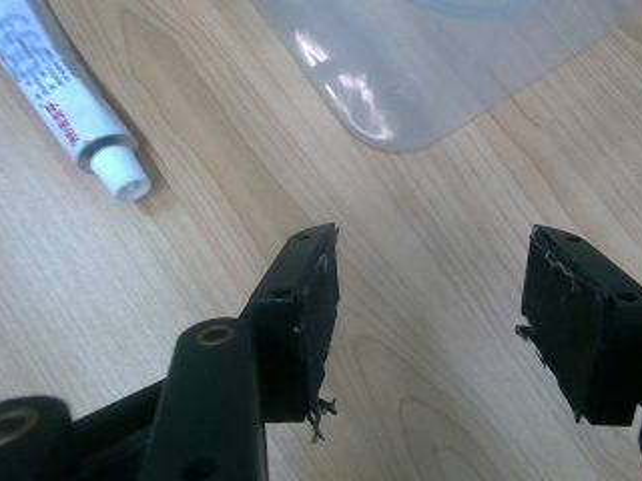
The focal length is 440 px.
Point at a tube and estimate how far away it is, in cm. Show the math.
Position in the image: (15, 25)
Opposite edges: (37, 111), (84, 74)
Span in pixels = √((84 − 37)² + (111 − 74)²) = 60 px
True span ≈ 2.1 cm
Depth = focal length × true span ÷ span in pixels = 440 × 2.1 ÷ 60 = 15.4 cm
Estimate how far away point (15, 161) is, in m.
0.167
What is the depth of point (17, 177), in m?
0.165
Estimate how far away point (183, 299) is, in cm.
16.5
